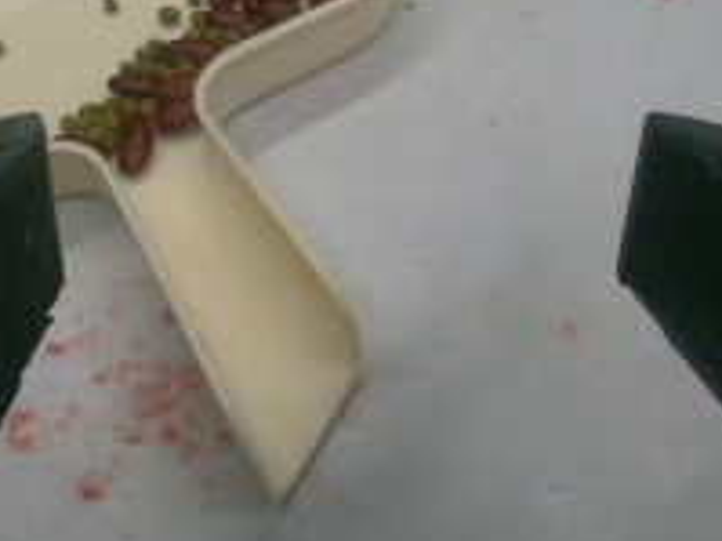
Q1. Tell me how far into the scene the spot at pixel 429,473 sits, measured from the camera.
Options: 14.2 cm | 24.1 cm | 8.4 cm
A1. 14.2 cm

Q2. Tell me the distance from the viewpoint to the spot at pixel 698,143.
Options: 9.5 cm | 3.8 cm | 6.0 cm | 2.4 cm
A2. 9.5 cm

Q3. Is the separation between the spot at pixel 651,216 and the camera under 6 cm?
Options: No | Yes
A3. No

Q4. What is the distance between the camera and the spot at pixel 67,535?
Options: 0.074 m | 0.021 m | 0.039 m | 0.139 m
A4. 0.139 m

